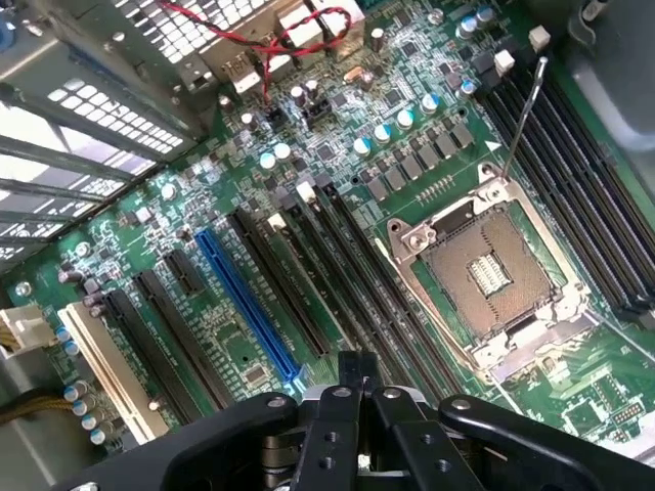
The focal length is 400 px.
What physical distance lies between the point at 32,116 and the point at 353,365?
13.6 centimetres

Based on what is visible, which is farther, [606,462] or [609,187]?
[609,187]

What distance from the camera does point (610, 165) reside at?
203 mm

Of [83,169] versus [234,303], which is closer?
[83,169]

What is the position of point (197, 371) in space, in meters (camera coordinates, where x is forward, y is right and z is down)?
(0.211, -0.068, 0.064)

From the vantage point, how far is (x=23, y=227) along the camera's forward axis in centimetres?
19.3

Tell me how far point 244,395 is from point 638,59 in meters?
0.25

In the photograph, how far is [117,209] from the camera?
223 mm

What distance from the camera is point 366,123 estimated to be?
0.21m

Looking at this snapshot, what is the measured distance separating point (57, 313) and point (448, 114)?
0.24 meters

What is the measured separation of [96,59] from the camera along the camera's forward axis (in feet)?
0.41

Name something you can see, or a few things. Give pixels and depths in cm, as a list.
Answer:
- processor socket (488,268): 21.1 cm

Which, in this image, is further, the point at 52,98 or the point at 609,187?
the point at 609,187

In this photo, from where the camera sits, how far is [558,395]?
0.695 feet

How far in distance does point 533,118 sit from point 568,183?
3.9 centimetres

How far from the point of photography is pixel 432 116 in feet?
0.70

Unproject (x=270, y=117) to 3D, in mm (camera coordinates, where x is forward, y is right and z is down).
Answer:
(199, -28, -66)

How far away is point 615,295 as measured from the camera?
20.5 cm
